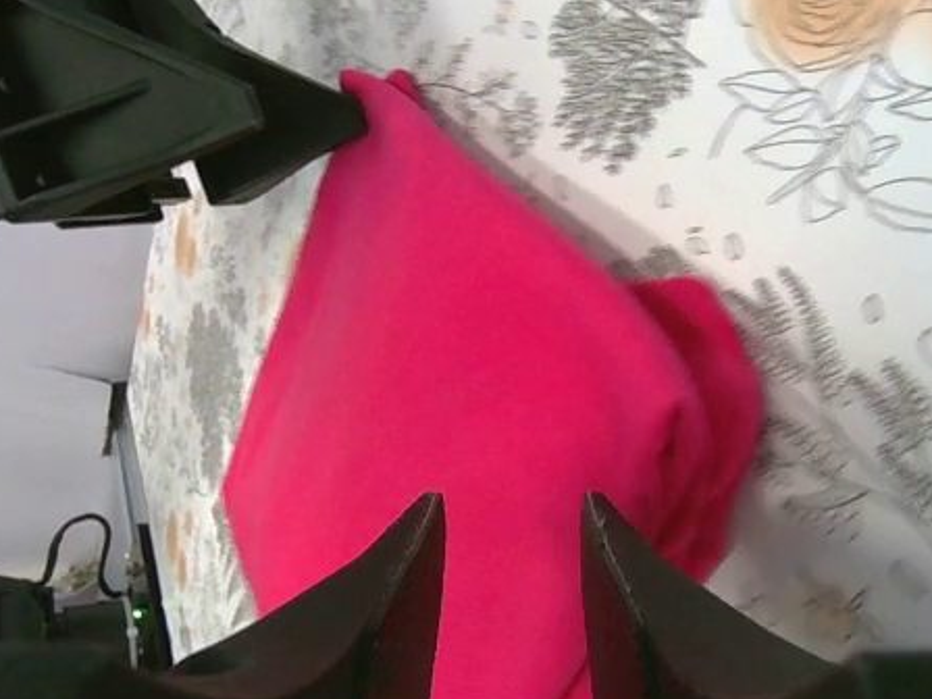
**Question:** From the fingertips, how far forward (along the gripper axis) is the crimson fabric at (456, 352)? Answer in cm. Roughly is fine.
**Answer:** 7

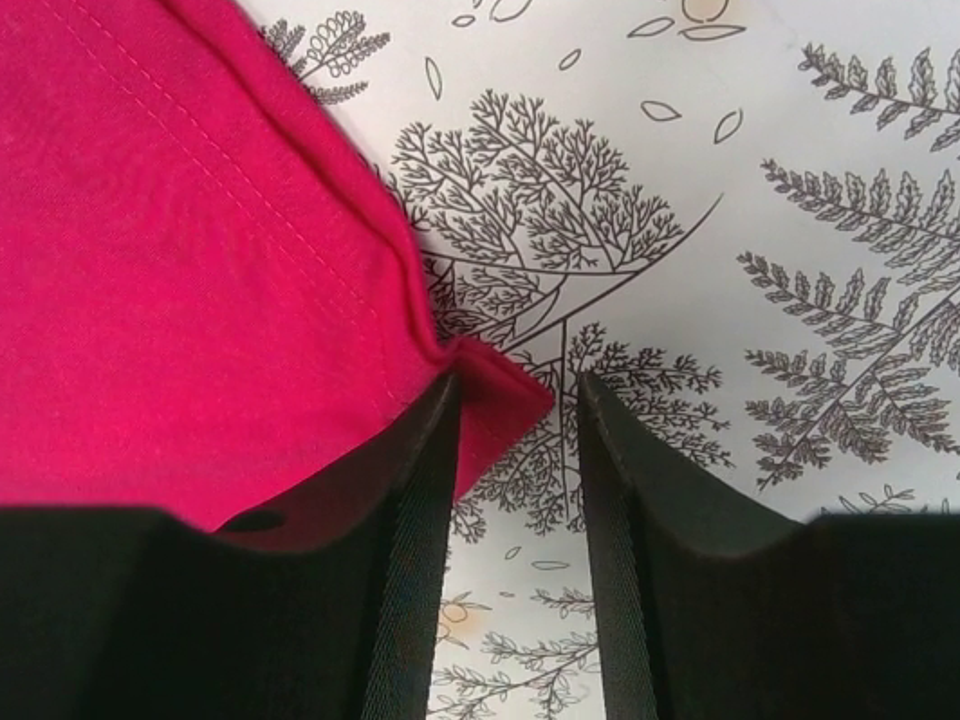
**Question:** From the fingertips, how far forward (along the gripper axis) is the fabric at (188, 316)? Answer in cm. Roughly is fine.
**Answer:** 2

